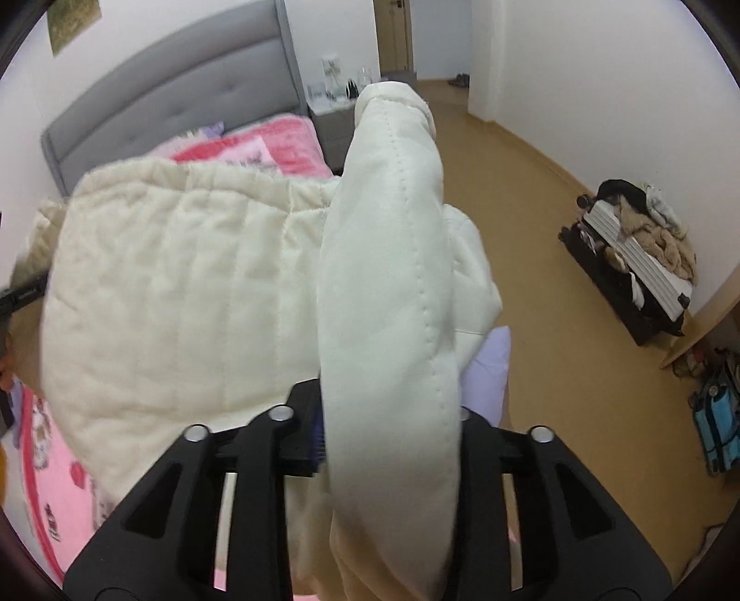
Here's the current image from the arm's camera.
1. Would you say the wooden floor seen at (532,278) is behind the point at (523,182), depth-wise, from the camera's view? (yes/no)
No
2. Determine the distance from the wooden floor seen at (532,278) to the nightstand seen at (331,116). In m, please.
1.114 m
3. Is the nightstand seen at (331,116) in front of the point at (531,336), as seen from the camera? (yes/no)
No
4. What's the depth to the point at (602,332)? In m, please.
0.827 m
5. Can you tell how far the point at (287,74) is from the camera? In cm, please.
100.9 cm
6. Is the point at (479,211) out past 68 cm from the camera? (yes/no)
Yes
